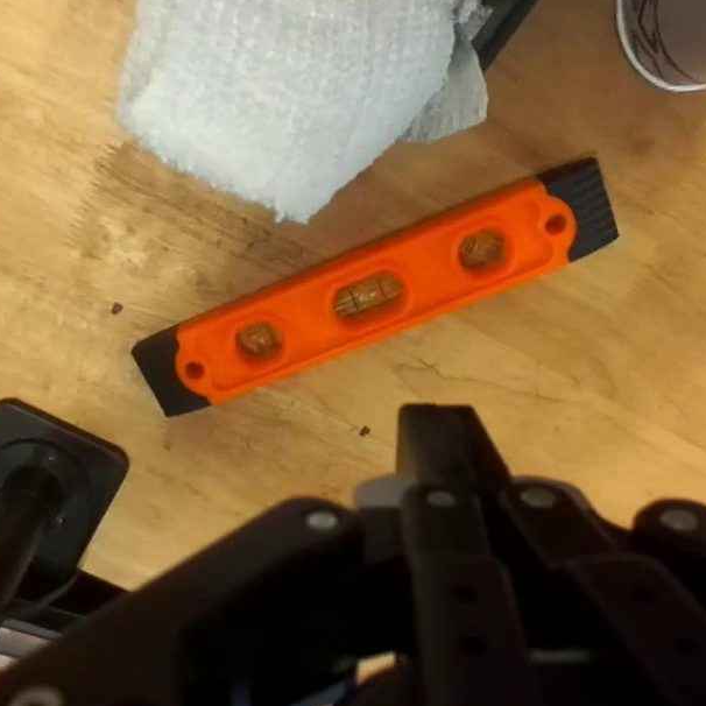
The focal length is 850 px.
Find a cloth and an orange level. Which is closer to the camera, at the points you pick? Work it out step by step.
Cloth: pixel (299, 53), depth ~ 19.2 cm
Orange level: pixel (507, 237), depth ~ 38.2 cm
Comparison: 19.2 < 38.2
Answer: cloth
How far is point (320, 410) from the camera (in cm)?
43.4
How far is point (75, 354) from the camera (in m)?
0.423
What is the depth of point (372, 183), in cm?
38.9
